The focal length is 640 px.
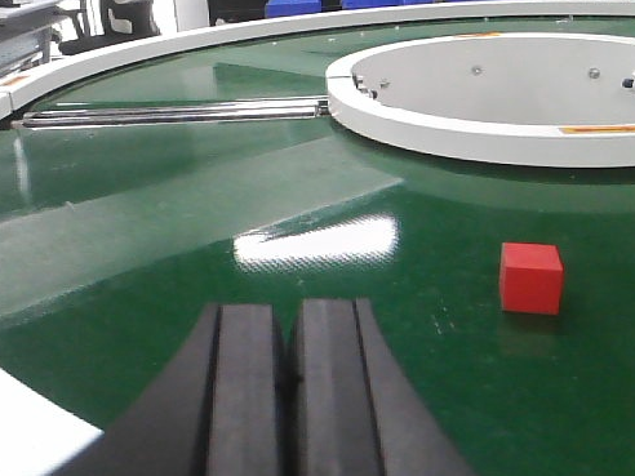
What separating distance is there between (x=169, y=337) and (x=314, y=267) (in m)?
0.130

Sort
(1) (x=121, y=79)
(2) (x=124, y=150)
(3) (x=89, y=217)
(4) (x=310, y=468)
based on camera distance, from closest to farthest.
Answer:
(4) (x=310, y=468) → (3) (x=89, y=217) → (2) (x=124, y=150) → (1) (x=121, y=79)

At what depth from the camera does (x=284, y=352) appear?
10.3 centimetres

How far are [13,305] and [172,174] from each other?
0.272 m

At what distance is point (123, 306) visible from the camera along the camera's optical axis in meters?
0.467

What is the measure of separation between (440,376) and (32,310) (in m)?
0.291

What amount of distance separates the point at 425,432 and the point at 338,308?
3.0 cm

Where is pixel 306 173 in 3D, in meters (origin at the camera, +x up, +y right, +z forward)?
(0.070, -0.012, 0.692)

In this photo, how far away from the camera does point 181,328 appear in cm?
43.8

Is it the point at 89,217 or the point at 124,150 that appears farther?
the point at 124,150

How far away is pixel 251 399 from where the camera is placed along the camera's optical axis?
3.56 inches

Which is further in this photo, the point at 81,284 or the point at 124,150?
the point at 124,150

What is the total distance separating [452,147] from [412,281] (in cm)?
25.8

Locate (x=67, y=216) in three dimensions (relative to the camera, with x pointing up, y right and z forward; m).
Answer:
(0.021, -0.244, 0.619)

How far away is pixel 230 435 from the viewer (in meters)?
0.085

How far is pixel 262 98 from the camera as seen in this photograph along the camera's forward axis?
1.007 meters

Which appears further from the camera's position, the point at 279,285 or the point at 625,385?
the point at 279,285

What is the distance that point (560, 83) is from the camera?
118.0 centimetres

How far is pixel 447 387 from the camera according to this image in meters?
0.376

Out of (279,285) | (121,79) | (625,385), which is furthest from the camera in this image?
(121,79)

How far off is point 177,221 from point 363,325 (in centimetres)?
50.6

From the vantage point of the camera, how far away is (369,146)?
0.764m

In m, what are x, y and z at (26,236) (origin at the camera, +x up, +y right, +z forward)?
(0.001, -0.266, 0.579)
